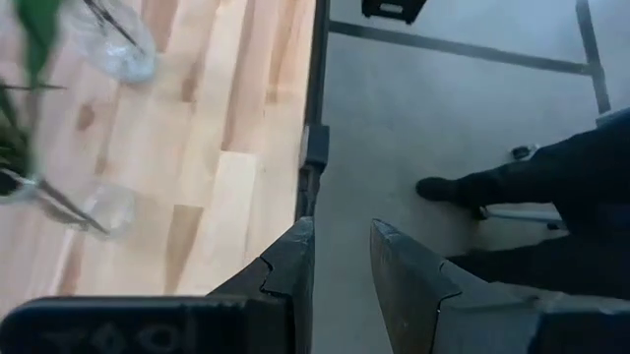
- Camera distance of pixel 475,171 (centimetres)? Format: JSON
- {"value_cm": 148.0}
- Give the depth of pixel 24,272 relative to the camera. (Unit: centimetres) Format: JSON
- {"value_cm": 31.6}
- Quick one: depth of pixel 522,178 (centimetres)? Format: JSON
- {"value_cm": 92.7}
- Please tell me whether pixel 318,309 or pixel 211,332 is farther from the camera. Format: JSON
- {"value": "pixel 318,309"}
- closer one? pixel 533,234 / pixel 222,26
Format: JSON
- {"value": "pixel 222,26"}
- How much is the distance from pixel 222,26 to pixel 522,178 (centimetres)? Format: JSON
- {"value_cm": 90.6}
